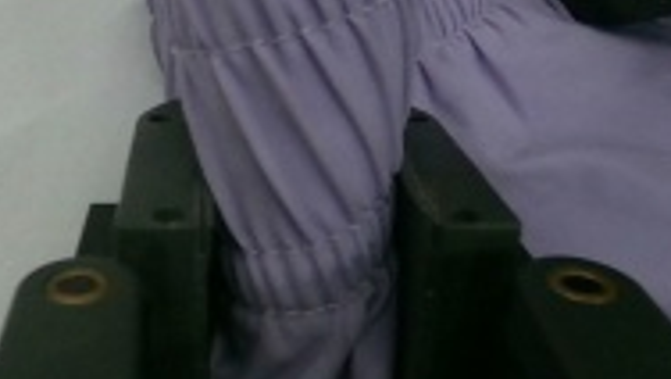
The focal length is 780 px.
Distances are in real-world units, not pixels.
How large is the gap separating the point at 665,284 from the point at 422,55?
0.137 ft

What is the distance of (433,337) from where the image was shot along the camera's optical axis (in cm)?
7.9

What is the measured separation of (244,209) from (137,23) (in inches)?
2.02

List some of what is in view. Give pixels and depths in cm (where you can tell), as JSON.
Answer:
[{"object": "elastic waistband", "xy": [301, 19], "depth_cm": 7.7}, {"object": "gathered band", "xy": [290, 219]}]

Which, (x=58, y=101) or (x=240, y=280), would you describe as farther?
(x=58, y=101)

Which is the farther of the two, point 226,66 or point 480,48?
point 480,48

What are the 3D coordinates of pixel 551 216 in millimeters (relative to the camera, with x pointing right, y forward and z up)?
(27, 106, -3)

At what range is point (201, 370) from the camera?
0.08 meters

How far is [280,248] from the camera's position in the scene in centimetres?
8.2

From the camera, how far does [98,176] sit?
0.11 metres

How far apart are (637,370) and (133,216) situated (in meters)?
0.04

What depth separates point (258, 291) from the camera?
0.08m

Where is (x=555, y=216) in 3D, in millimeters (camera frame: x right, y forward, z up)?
(28, 106, -3)

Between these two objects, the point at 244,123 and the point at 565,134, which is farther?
the point at 565,134

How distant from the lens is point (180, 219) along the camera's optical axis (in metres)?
0.08

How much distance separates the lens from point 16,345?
0.06 meters

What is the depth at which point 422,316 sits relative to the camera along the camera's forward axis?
0.08m
